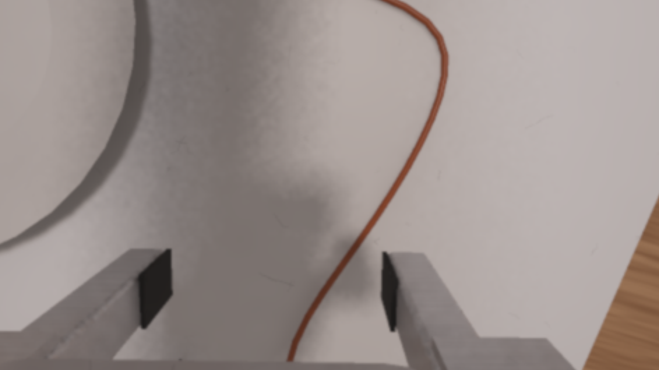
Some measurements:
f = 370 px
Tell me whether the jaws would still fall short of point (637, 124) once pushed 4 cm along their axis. Yes
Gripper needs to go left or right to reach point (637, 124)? right
